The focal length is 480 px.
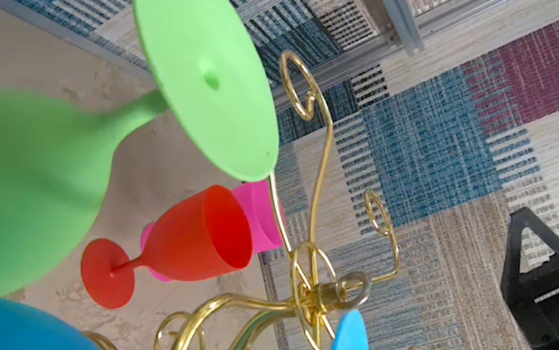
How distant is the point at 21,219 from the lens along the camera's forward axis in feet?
0.588

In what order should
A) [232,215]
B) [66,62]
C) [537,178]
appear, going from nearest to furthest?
[232,215] < [66,62] < [537,178]

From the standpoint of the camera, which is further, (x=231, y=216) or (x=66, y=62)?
(x=66, y=62)

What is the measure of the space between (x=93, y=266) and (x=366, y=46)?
0.601 m

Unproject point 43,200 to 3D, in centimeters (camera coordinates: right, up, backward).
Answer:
(-8.3, -0.9, -17.9)

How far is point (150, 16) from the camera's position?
138 mm

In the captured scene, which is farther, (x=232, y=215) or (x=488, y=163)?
(x=488, y=163)

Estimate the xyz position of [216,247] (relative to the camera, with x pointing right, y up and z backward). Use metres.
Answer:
(-0.063, -0.071, -0.493)

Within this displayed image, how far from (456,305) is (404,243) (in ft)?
0.435

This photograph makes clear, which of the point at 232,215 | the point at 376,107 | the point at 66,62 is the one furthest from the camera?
the point at 376,107

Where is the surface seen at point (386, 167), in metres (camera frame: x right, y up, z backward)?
(0.197, 0.011, -0.870)

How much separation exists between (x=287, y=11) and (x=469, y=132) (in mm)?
355

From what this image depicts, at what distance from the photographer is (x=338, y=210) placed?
0.903m

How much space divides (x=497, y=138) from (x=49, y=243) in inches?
29.53

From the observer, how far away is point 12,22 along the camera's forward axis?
0.569 metres

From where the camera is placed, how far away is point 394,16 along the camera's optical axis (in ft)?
2.472

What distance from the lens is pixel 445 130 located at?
0.830 meters

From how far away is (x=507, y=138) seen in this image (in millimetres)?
775

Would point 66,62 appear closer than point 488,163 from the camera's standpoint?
Yes

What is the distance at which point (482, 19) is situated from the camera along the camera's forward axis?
82.9 centimetres

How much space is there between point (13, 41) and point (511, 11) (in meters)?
0.731

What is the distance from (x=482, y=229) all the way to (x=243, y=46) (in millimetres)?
690

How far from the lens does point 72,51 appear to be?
0.635m
